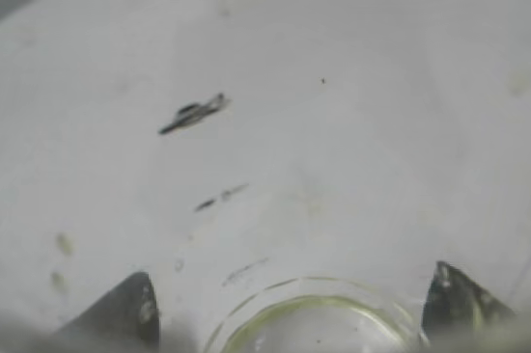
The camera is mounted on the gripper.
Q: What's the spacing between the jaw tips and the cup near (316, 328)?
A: 0.010 m
